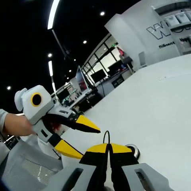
Let me know whether the spot at pixel [94, 58] is farther from the camera than 600 cm. Return a boolean. False
How far does the camera sit from the spot at pixel [106, 66]? Answer in cm. 392 cm
Roughly how far is the spot at pixel [108, 87] from the spot at pixel [54, 135] in the actual scene? Answer in cm. 205 cm
